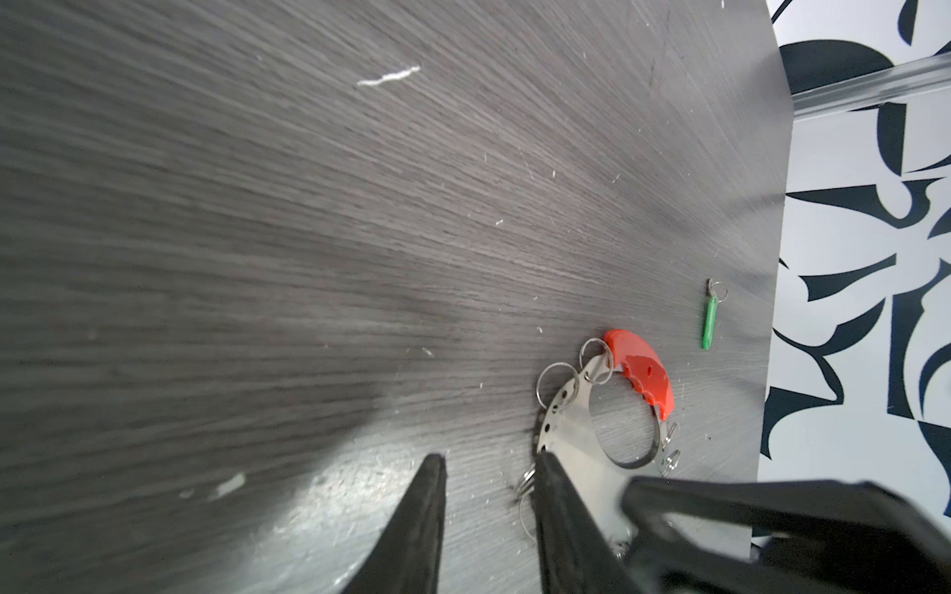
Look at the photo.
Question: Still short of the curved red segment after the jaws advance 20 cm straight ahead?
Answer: nope

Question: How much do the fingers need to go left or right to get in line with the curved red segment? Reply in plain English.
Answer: The side offset from the fingertips to the curved red segment works out to 10.4 cm to the right.

